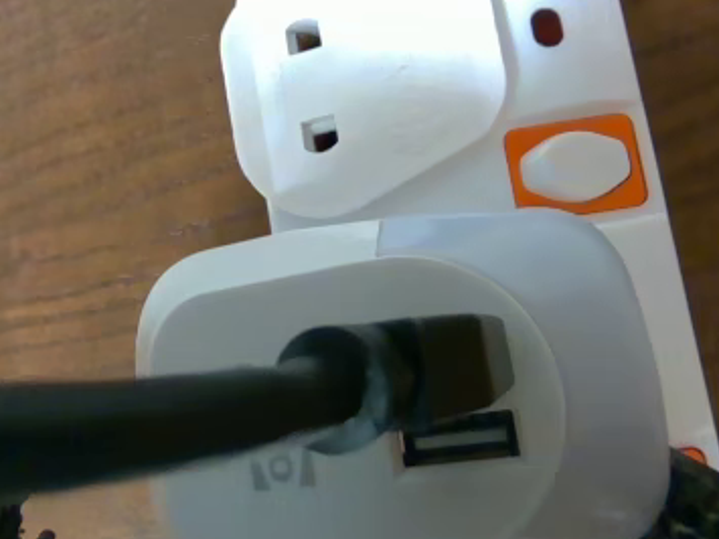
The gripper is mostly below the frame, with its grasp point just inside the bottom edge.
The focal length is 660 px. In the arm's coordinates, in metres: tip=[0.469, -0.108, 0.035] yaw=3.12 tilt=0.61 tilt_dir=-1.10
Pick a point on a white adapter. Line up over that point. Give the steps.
White adapter: pixel (302, 527)
Spot straight below the gripper: (288, 524)
Offset right in the image ~ 0.006 m
Offset up in the image ~ 0.003 m
Image right, in the arm's axes = (cos(yaw), sin(yaw)) = (cos(3.12), sin(3.12)) = (-1.000, 0.022)
Image up, in the arm's axes = (-sin(yaw), cos(yaw)) = (-0.022, -1.000)
Move = offset right * image right + offset up * image up = 0.006 * (-1.000, 0.022) + 0.003 * (-0.022, -1.000) = (-0.006, -0.003) m
Goal = tip + move = (0.469, -0.108) + (-0.006, -0.003) = (0.463, -0.111) m
Length of the move = sqrt((-0.006)**2 + (-0.003)**2) = 0.007 m
Already lined up (within 0.02 m)? 0.007 < 0.02, so yes
